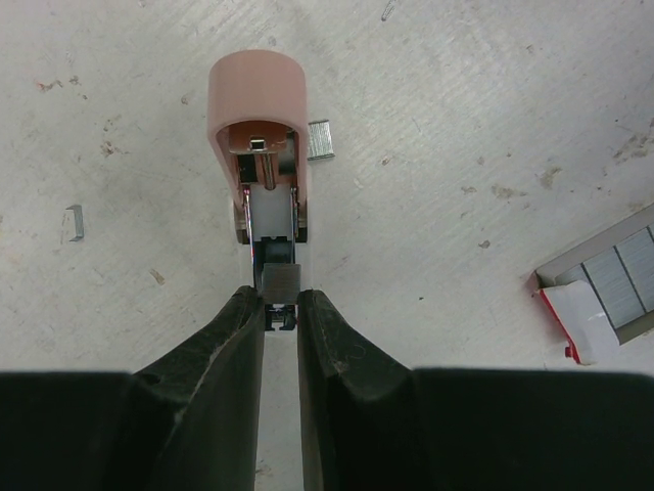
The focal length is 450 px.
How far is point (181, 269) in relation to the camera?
16.9 centimetres

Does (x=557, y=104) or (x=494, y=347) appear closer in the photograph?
(x=557, y=104)

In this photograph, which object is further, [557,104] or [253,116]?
[557,104]

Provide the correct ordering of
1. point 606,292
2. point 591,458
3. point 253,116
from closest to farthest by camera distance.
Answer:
point 591,458 < point 253,116 < point 606,292

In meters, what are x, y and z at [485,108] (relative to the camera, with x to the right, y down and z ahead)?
(0.055, -0.048, 0.161)

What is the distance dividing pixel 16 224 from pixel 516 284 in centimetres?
19.5

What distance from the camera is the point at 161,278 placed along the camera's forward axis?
0.556ft

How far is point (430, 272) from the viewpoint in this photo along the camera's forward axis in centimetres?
17.6

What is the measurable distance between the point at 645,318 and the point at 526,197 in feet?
0.218

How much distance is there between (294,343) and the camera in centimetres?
18.1

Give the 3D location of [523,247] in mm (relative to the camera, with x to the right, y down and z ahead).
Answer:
(75, 1, 176)

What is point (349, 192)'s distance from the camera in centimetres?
16.6

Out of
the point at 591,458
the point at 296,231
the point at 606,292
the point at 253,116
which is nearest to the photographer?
the point at 591,458

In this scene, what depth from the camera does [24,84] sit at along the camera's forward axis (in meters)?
0.146

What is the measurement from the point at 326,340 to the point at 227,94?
5.6 cm

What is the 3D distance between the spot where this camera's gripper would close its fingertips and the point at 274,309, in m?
0.006

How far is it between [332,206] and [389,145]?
0.030m

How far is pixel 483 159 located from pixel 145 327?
0.146 m

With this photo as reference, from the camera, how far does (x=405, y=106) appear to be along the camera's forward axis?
15.8 cm

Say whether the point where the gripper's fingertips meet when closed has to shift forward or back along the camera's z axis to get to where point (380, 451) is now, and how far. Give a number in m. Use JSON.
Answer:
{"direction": "back", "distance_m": 0.102}

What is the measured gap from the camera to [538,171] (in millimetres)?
168

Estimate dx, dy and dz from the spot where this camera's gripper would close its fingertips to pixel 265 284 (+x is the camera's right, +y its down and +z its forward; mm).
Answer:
(-5, -5, 0)

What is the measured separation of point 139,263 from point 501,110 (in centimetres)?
14.5

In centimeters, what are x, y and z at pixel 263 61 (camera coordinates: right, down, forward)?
(-1.4, -4.0, 9.6)

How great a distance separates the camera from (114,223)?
162 mm

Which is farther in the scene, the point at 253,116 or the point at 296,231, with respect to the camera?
the point at 296,231

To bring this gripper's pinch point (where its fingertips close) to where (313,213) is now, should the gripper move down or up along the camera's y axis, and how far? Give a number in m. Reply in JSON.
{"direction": "up", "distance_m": 0.030}
